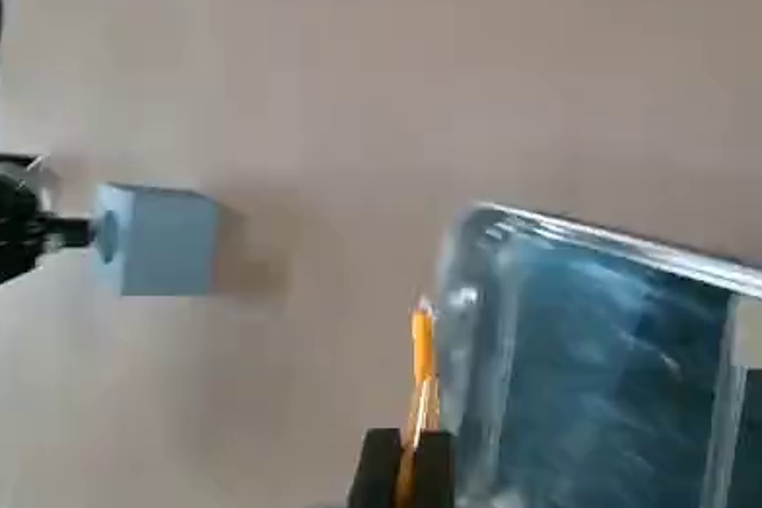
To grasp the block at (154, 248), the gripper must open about 10.6 cm.
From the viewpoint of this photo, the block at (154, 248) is 65.7 cm away.
